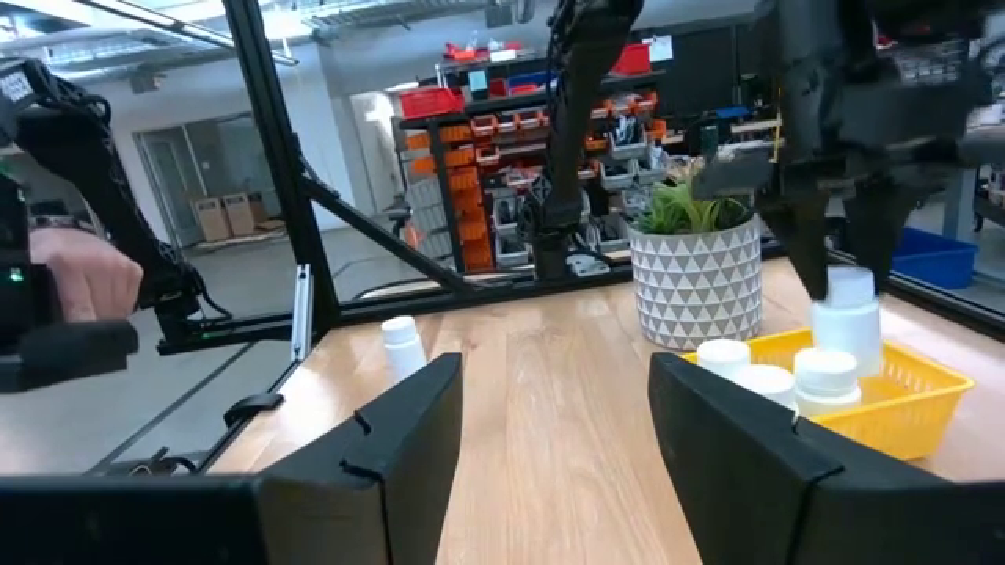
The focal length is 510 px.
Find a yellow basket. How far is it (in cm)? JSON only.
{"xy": [899, 422], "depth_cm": 31.0}
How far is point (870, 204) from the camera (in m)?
0.343
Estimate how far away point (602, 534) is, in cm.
31.6
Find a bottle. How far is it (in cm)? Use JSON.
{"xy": [842, 314], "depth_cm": 34.6}
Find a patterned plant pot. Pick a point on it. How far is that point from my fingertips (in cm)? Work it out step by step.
Where the fingertips would meet: at (557, 371), depth ≈ 10.9 cm
Patterned plant pot: at (696, 272), depth ≈ 49.8 cm
Forward = object depth − fingertip depth = 49.8 − 10.9 = 38.9 cm
Right of the fingertips ≈ 17.5 cm
Down from the fingertips ≈ -3.1 cm
Straight-line distance = √(forward² + right² + down²) = √(38.9² + 17.5² + (-3.1)²) = 42.8 cm
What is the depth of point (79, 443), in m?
2.321
